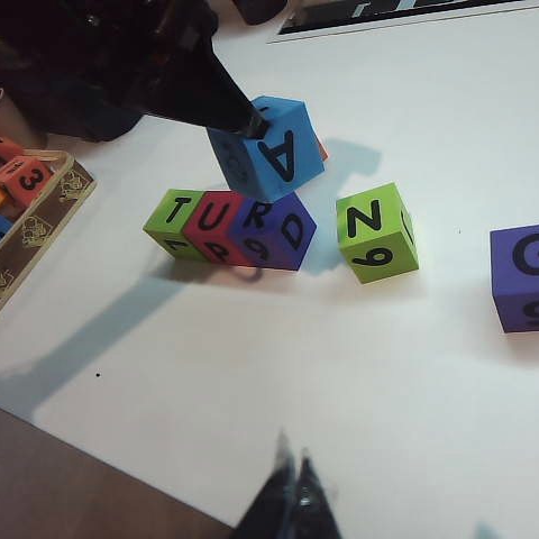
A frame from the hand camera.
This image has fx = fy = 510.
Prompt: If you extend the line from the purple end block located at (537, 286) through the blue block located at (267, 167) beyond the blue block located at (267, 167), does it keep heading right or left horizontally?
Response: Left.

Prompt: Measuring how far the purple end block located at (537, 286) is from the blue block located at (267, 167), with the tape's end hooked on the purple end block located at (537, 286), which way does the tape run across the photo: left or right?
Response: Left.

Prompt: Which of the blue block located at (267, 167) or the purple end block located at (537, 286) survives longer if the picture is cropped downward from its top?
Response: The purple end block.

